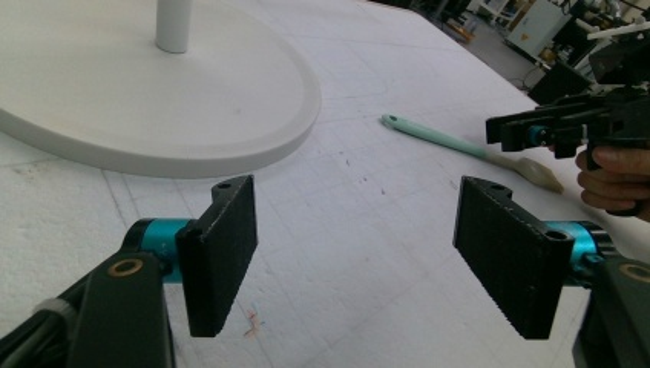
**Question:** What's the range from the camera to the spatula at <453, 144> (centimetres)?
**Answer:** I'd estimate 29.6 cm.

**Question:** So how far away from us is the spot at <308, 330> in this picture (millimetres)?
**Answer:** 136 mm from the camera.

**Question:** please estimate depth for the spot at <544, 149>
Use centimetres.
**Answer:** Depth: 40.3 cm.

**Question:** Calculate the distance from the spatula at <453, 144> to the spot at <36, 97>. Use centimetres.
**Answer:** Estimated: 28.4 cm.

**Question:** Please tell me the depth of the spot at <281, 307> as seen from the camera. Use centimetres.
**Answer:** Roughly 13.8 cm.

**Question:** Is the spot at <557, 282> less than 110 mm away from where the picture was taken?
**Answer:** Yes.

